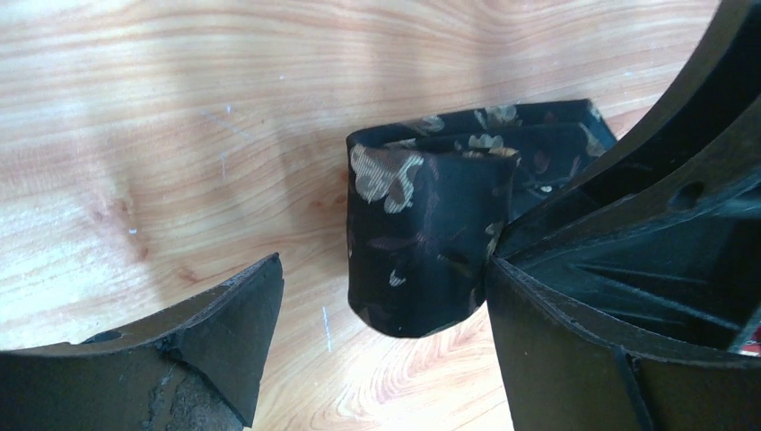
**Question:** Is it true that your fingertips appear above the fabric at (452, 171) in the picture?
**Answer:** no

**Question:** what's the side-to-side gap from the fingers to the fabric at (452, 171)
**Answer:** right: 2.2 cm

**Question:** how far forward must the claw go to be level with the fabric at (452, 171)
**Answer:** 0.9 cm

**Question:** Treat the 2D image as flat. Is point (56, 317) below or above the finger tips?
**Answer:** below

